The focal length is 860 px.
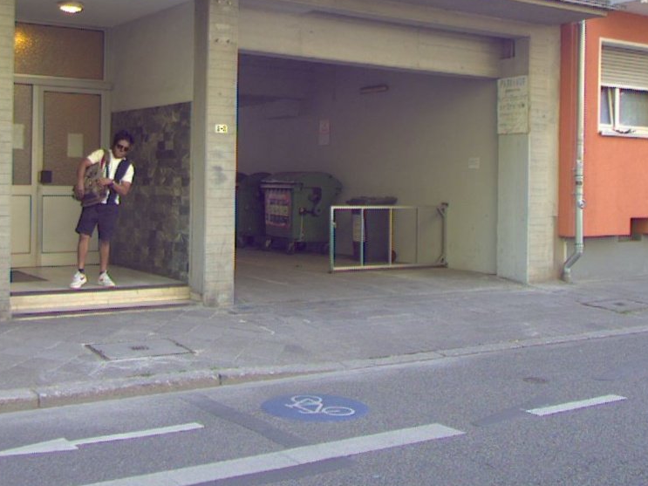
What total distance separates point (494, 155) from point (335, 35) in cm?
330

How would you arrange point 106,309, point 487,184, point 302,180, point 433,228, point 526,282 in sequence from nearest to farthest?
point 106,309, point 526,282, point 487,184, point 433,228, point 302,180

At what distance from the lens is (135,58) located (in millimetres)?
10456

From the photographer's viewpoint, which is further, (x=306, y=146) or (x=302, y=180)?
(x=306, y=146)

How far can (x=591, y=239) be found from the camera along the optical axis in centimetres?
1369

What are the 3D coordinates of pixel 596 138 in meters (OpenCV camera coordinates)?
(3.94, -1.50, 13.24)

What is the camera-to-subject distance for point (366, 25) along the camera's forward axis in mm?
11310

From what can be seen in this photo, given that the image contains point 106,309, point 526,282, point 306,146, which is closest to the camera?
point 106,309

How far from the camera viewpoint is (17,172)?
1042 cm

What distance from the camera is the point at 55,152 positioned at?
10852mm

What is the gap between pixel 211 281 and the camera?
9.46m

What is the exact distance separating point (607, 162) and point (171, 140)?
22.9 feet

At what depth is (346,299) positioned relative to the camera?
10172 millimetres

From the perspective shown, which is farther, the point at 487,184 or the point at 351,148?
the point at 351,148

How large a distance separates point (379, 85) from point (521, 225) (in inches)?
149

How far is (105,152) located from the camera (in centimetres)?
895

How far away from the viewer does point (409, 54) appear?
11840 millimetres

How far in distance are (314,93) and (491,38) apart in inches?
174

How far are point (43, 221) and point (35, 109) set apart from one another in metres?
1.39

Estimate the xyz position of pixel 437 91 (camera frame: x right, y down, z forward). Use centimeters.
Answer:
(177, -235, 1398)

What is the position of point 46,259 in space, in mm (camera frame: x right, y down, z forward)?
(-3582, 222, 10747)

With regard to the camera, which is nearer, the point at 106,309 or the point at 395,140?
the point at 106,309

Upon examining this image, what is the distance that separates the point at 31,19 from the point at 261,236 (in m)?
6.64
